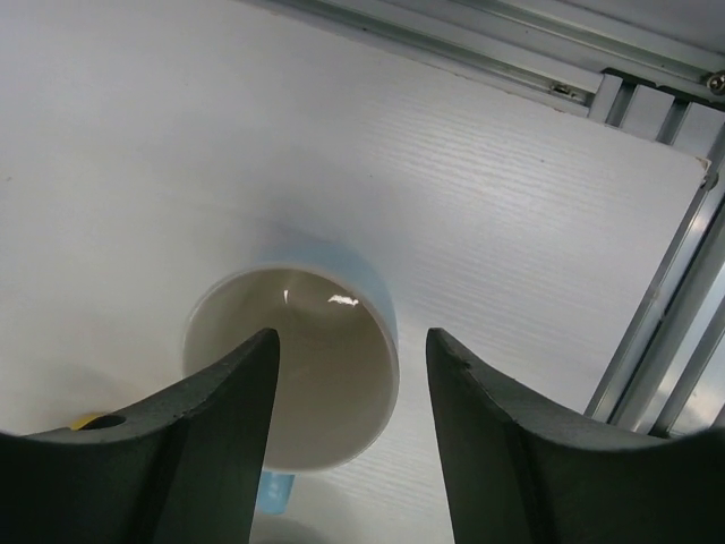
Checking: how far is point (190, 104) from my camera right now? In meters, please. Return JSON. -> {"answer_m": 0.246}
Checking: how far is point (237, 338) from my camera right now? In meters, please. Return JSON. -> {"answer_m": 0.189}
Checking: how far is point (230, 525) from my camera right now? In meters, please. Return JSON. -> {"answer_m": 0.094}
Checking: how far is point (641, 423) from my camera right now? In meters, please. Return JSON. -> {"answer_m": 0.261}
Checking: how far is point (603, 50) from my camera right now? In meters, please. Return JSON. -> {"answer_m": 0.235}
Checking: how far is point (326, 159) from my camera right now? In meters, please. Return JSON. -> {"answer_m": 0.246}
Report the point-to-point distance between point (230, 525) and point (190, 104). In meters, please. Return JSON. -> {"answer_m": 0.223}
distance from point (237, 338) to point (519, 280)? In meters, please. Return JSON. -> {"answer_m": 0.157}
